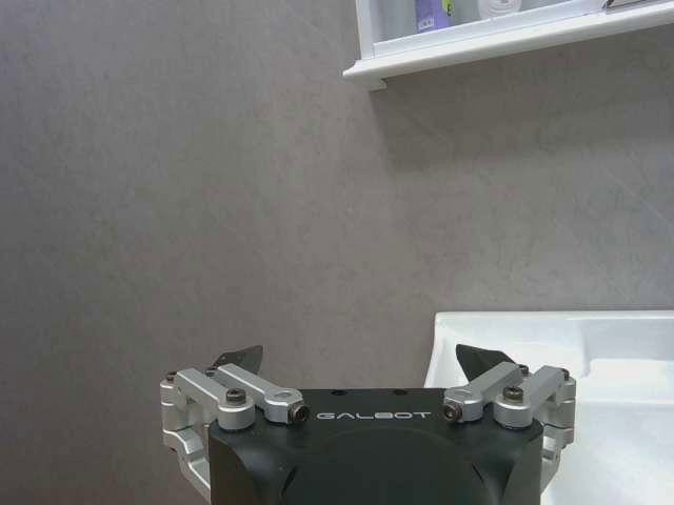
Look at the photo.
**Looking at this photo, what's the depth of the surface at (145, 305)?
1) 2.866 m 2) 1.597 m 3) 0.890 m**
3

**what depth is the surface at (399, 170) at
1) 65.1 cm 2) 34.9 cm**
1

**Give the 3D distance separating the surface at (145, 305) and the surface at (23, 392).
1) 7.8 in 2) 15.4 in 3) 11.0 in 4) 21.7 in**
4

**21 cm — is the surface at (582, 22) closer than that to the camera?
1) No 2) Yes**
1

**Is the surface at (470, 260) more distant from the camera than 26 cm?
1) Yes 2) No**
1

